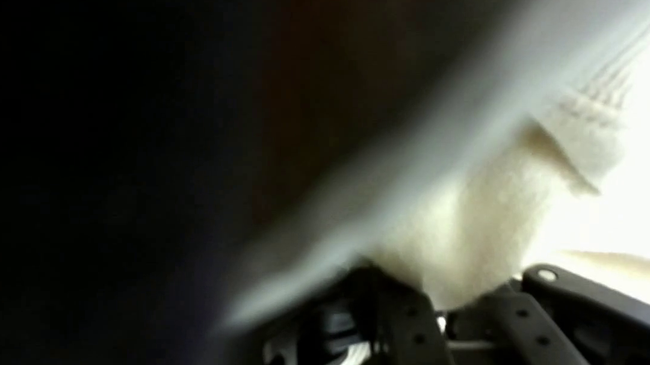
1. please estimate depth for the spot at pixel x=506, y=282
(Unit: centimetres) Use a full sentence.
From where the picture was taken, the spot at pixel x=506, y=282 is about 11.4 centimeters away.
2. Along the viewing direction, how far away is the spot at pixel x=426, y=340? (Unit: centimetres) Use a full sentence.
The spot at pixel x=426, y=340 lies at roughly 8.7 centimeters from the camera.
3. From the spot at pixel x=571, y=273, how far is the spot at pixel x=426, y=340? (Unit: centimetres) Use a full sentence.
The Euclidean distance from the spot at pixel x=571, y=273 to the spot at pixel x=426, y=340 measures 5.7 centimeters.
